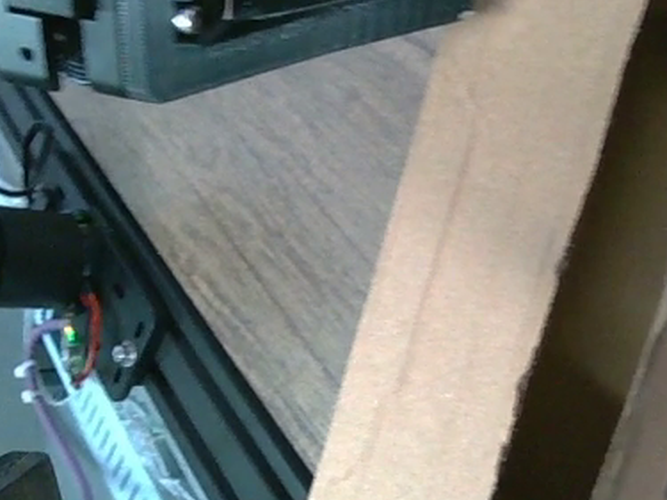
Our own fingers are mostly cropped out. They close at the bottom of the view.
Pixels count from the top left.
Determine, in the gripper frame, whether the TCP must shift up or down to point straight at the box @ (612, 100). up
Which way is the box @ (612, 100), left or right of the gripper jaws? right
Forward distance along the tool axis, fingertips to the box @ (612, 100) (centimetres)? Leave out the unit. 6.9
